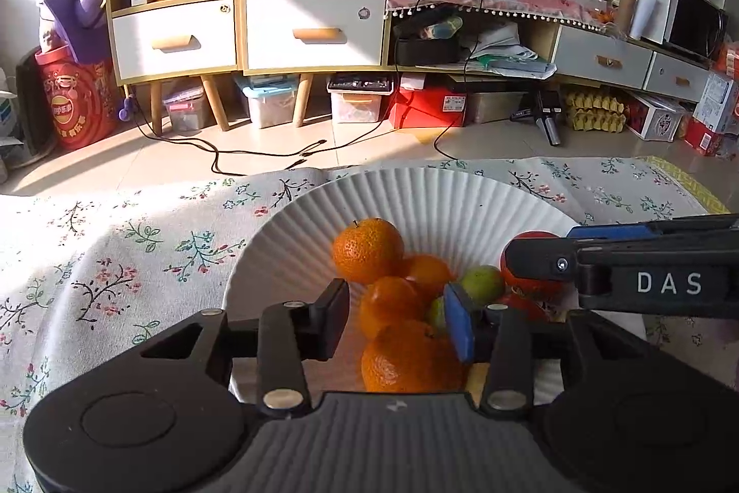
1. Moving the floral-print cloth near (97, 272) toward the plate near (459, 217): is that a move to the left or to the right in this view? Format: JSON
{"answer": "right"}
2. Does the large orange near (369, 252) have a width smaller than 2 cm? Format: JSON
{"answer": false}
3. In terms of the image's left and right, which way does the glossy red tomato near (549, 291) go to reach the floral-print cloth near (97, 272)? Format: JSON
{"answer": "left"}
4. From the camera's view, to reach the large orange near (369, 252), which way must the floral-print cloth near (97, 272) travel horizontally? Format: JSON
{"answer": "right"}
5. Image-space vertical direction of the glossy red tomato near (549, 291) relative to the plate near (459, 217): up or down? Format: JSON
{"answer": "down"}
